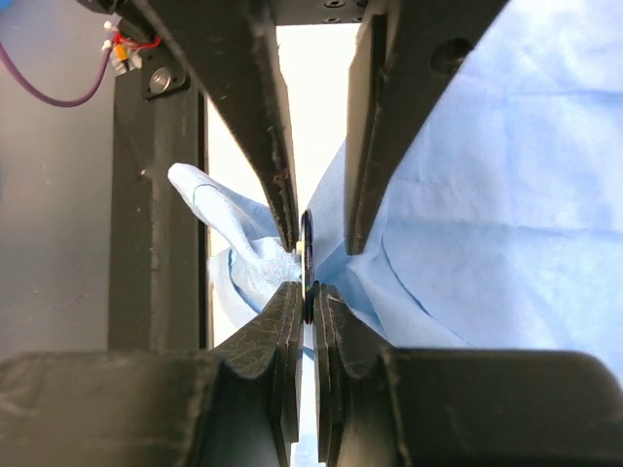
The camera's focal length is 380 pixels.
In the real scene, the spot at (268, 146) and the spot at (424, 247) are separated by 0.192m, point to point.
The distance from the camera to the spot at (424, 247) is 0.264m.
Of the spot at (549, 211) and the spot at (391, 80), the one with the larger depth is the spot at (549, 211).
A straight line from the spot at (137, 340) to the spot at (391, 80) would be 0.418m long.
